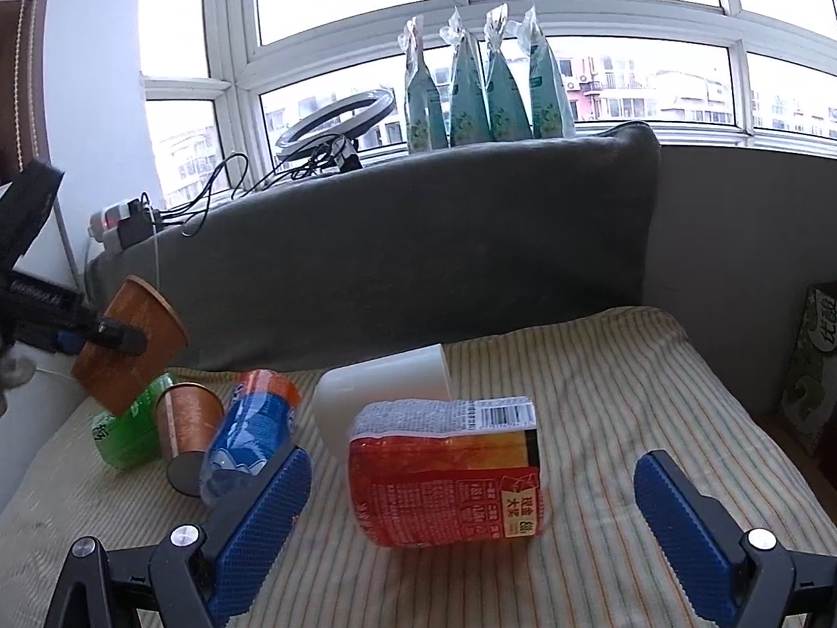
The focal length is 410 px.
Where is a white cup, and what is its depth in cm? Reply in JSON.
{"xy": [384, 389], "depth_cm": 27.6}
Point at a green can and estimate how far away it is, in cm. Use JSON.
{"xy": [125, 432], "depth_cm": 30.5}
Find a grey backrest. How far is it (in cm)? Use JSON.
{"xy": [401, 250], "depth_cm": 45.0}
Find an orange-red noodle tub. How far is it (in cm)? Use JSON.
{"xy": [448, 472], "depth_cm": 19.1}
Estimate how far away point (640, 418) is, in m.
0.292
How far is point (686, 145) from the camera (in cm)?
39.5
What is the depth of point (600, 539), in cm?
21.3
